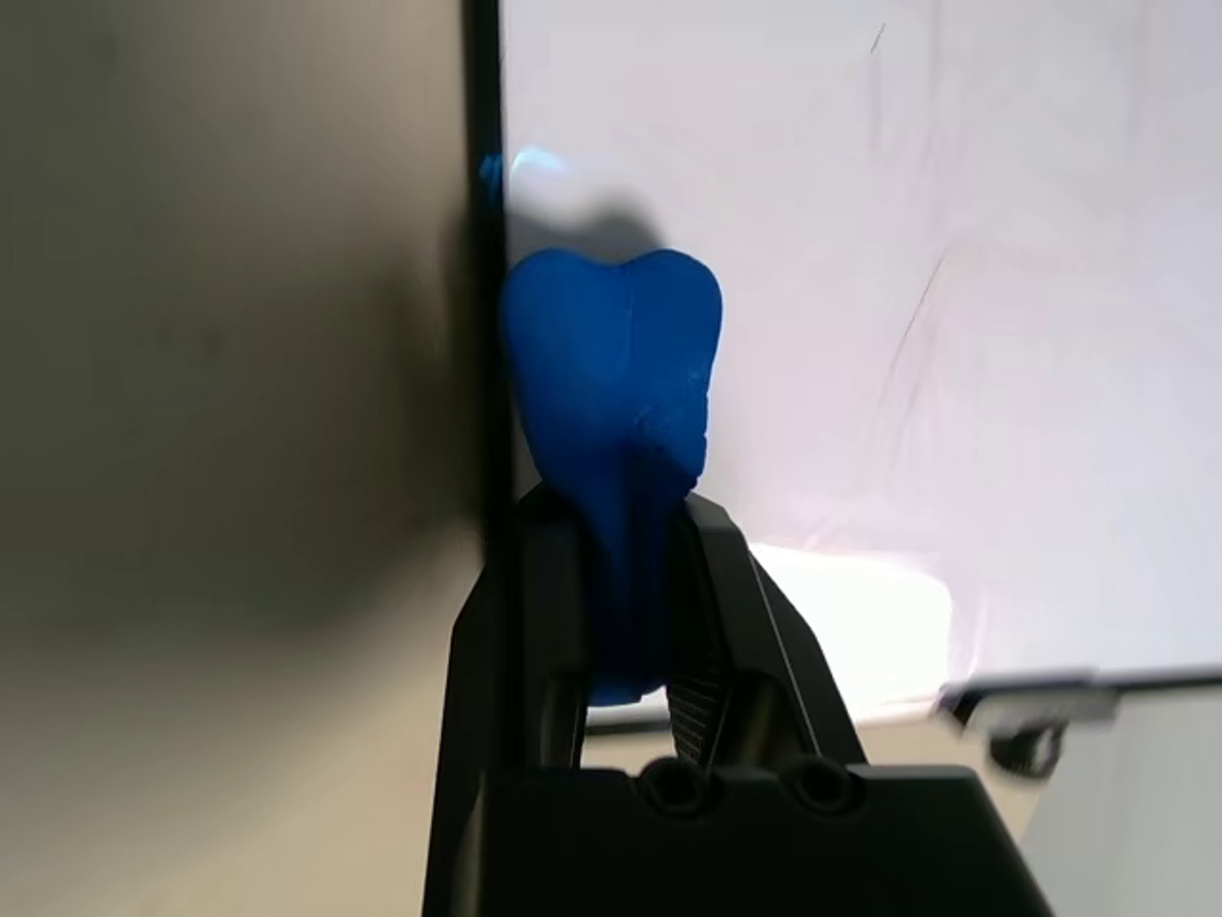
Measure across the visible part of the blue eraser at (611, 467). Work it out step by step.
Actual size ≈ 6.8 cm
Edge pixels: (611, 264), (611, 702)
Size in pixels = 702 - 264 = 438 px
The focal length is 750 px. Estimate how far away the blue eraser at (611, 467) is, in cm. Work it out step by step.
Depth = focal length × actual size / size in pixels = 750 × 6.8 / 438 = 11.6 cm
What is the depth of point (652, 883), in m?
0.056
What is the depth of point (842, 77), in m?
0.148
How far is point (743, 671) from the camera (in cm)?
8.5
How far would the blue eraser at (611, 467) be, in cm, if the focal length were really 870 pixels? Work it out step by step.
Depth = focal length × actual size / size in pixels = 870 × 6.8 / 438 = 13.5 cm
